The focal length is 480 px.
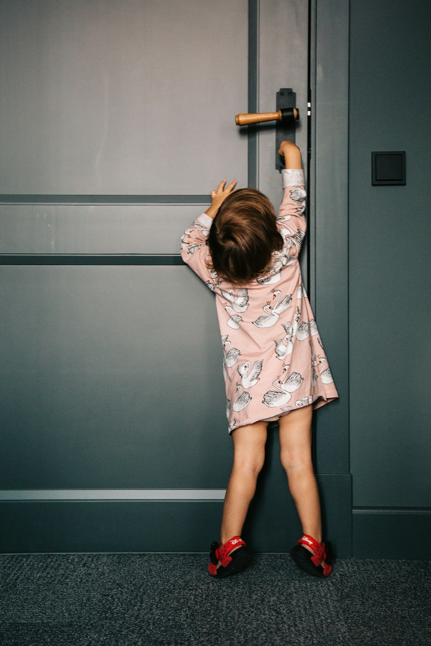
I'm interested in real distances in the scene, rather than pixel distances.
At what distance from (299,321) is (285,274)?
0.12 m

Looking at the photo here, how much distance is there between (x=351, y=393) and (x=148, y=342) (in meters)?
0.55

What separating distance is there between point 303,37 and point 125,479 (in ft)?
4.05

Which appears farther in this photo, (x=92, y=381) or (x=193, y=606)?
(x=92, y=381)

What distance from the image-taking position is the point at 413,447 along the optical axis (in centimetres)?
124

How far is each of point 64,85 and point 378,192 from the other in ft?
2.84

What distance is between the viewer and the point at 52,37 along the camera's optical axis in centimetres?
125

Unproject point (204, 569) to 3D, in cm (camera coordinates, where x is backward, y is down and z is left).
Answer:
(-117, 60, 3)

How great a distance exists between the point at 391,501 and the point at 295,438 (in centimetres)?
32

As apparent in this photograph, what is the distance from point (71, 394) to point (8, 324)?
9.9 inches

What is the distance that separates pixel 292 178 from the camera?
1.19m

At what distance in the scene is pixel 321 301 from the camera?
124 cm

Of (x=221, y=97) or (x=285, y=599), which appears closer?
(x=285, y=599)

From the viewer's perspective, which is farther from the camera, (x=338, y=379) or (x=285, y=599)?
(x=338, y=379)

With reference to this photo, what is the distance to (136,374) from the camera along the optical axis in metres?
1.28

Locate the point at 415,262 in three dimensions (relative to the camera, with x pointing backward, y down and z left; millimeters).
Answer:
(-1238, -156, -517)

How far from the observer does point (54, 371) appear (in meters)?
1.28

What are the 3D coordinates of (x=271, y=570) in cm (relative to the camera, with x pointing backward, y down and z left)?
(-116, 60, -14)

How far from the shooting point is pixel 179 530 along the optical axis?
1253mm

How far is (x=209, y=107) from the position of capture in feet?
4.13

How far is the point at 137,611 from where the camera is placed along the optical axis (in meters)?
1.00
